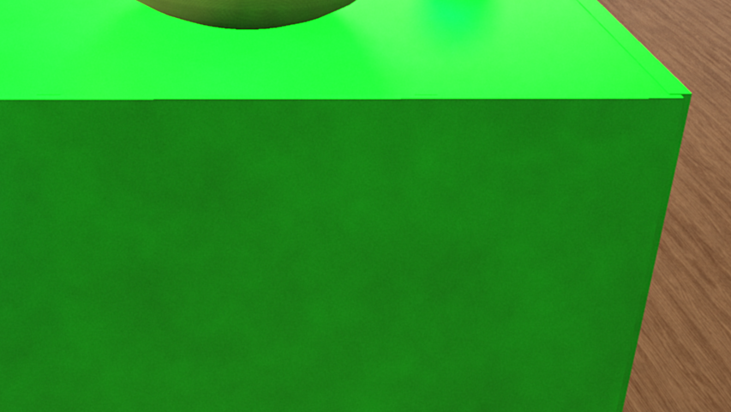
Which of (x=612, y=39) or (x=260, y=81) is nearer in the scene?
(x=260, y=81)

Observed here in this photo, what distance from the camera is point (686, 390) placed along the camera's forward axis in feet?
8.992

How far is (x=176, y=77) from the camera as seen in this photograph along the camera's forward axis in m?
0.488

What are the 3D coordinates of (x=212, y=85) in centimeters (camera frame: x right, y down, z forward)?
(-6.3, -5.0, 48.3)

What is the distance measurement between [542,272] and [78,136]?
0.216 metres

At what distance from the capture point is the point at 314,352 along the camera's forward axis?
539mm

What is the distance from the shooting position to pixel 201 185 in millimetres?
489

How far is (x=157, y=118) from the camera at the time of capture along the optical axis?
1.546 ft

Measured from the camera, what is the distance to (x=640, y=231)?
53.7 cm

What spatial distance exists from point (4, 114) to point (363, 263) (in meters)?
0.165

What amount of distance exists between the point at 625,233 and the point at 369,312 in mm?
122

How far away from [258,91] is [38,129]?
3.50 inches

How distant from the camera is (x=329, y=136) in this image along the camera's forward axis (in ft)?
1.601

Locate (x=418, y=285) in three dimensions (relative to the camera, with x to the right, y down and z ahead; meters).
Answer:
(0.024, 0.036, 0.531)

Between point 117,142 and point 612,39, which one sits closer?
point 117,142

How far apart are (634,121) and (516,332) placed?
0.115m

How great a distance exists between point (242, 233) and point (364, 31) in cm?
11.8

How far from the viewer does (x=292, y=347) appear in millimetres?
536

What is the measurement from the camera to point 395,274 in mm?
526

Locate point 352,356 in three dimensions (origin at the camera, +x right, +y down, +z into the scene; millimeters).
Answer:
(-6, 70, 544)
